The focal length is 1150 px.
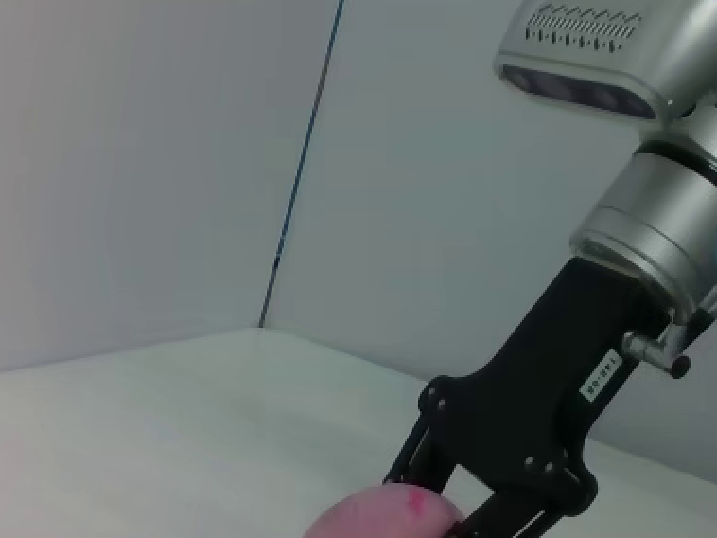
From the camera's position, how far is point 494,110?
84.8 centimetres

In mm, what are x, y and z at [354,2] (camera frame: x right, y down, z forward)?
(-3, -199, 876)

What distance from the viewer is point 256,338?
86.9 cm

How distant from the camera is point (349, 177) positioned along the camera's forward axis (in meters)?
0.886

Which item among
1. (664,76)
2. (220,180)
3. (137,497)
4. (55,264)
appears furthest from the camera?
(220,180)

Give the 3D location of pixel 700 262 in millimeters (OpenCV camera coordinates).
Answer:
(122, -2, 411)

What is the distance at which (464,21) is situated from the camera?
2.790 ft

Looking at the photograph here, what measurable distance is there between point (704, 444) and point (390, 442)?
0.853 ft

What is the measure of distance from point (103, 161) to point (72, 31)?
0.270 ft

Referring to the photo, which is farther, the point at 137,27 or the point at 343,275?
the point at 343,275

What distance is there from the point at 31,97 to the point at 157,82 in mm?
108

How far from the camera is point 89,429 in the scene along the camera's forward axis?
585 millimetres

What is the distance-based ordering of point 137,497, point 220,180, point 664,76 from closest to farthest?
point 664,76
point 137,497
point 220,180

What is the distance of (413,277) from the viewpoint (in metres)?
0.875

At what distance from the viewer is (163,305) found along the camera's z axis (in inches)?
30.38

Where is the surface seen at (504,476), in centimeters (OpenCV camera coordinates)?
(5.2, 7.3, 40.4)

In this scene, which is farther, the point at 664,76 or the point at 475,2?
the point at 475,2

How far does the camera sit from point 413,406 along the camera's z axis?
2.585ft

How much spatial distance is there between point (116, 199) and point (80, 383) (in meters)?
0.113

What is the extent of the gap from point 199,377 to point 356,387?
0.122 meters

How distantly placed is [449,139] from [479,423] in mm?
468

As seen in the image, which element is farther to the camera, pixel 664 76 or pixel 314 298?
pixel 314 298

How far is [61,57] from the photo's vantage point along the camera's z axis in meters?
0.613
